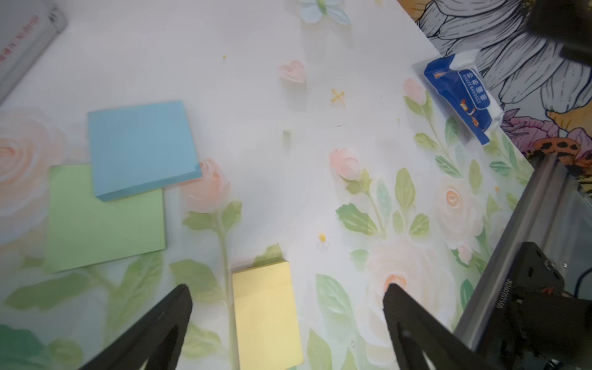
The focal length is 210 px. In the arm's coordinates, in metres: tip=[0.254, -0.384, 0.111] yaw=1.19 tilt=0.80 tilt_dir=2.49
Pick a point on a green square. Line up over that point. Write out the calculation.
Green square: at (96, 231)
Spot straight below the gripper: (261, 271)
Error right in the image ≈ -0.134 m
Error up in the image ≈ 0.033 m
Image right, in the arm's axes = (cos(yaw), sin(yaw)) = (cos(1.19), sin(1.19)) = (0.372, 0.928)
Image up, in the arm's axes = (-sin(yaw), cos(yaw)) = (-0.928, 0.372)
Move = error right × image right + error up × image up = -0.134 × (0.372, 0.928) + 0.033 × (-0.928, 0.372) = (-0.080, -0.112) m
New position = tip + move = (0.254, -0.384) + (-0.080, -0.112) = (0.174, -0.496) m
Length of the move = √((-0.080)² + (-0.112)²) = 0.138 m
Lined up before the move (within 0.02 m)? 0.138 ≥ 0.02, so no
